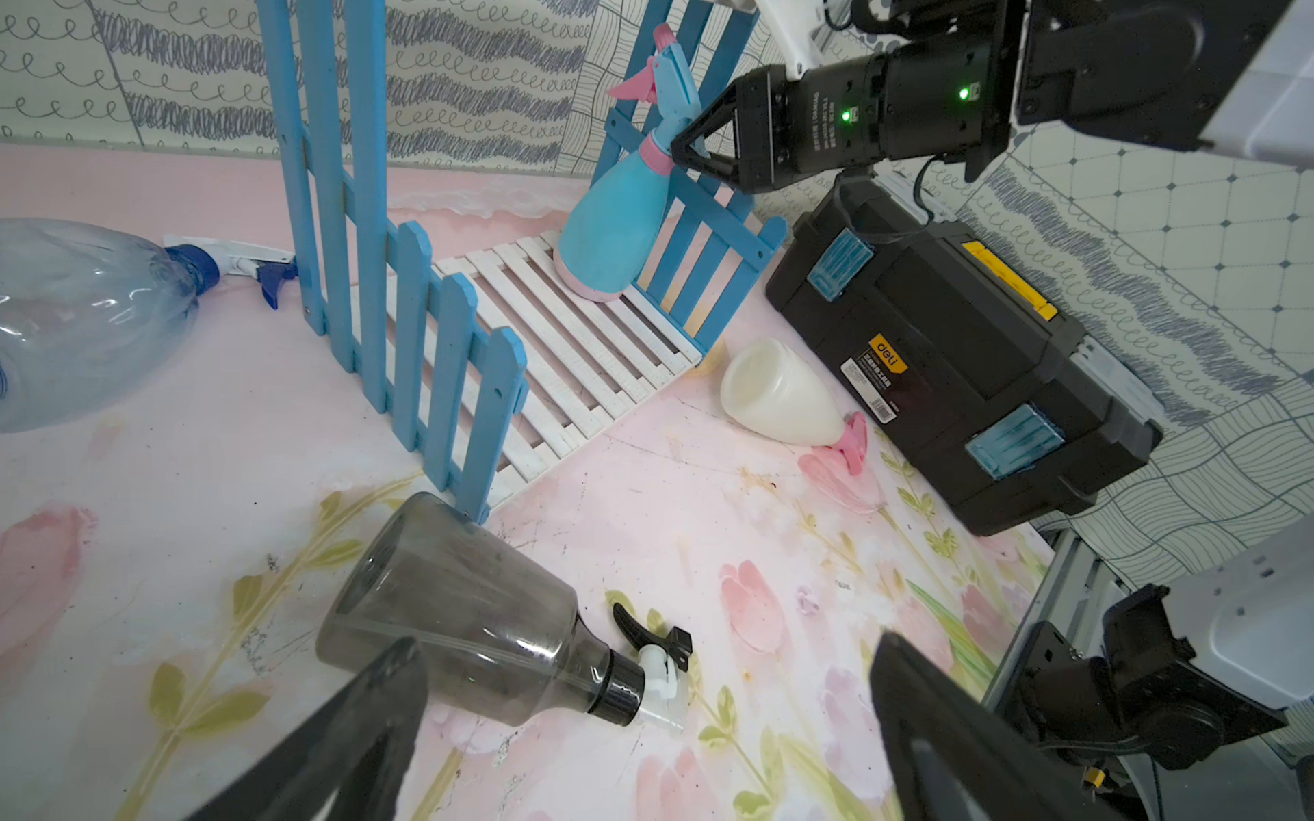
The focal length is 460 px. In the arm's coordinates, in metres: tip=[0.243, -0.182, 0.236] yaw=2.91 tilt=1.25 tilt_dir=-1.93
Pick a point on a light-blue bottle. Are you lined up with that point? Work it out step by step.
Light-blue bottle: pixel (609, 235)
Going straight down, the gripper lands at: (503, 783)
Offset right in the picture: about 0.003 m
Offset up in the picture: about 0.358 m
Picture right, in the arm's axes = (cos(yaw), sin(yaw)) = (cos(2.91), sin(2.91)) = (-0.973, 0.230)
Picture up, in the arm's axes = (-sin(yaw), cos(yaw)) = (-0.230, -0.973)
Move = offset right * picture right + offset up * picture up = 0.003 * (-0.973, 0.230) + 0.358 * (-0.230, -0.973) = (-0.085, -0.348) m
Goal = tip + move = (0.243, -0.182) + (-0.085, -0.348) = (0.158, -0.530) m
Distance to move = sqrt((-0.085)^2 + (-0.348)^2) = 0.358 m
Lined up (within 0.02 m)? 0.358 >= 0.02, so no
